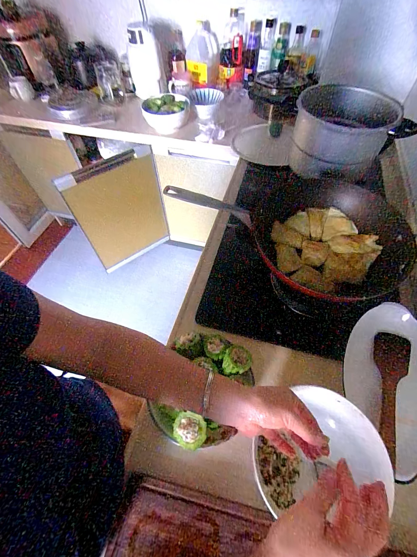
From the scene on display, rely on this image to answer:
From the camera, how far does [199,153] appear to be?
1.11m

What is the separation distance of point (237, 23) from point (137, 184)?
86.4cm

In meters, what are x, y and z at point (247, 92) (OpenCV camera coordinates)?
(0.171, -0.819, 1.132)

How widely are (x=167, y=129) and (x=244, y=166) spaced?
384 millimetres

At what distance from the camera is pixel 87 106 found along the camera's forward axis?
1144 mm

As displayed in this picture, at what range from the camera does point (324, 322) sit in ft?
1.88

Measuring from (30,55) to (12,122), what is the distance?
0.942ft

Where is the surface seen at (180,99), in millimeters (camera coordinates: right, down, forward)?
(-119, -757, 1088)

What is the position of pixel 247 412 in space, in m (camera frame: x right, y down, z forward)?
(0.047, 0.160, 0.306)

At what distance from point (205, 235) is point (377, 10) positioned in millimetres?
1110

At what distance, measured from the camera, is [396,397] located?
0.48 m

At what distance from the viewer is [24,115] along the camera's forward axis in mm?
1147

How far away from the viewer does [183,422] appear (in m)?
0.42

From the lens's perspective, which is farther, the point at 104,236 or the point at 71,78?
the point at 104,236

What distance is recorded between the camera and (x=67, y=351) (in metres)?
0.33

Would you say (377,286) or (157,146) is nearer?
(377,286)

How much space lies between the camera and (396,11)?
835 millimetres

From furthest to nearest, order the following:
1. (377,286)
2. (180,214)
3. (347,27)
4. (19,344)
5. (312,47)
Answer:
(180,214), (312,47), (347,27), (377,286), (19,344)

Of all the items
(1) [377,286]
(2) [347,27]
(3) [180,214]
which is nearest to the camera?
(1) [377,286]

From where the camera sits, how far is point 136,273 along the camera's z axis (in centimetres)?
170.8

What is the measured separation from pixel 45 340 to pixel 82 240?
60.31 inches

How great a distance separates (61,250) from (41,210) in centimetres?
26.4
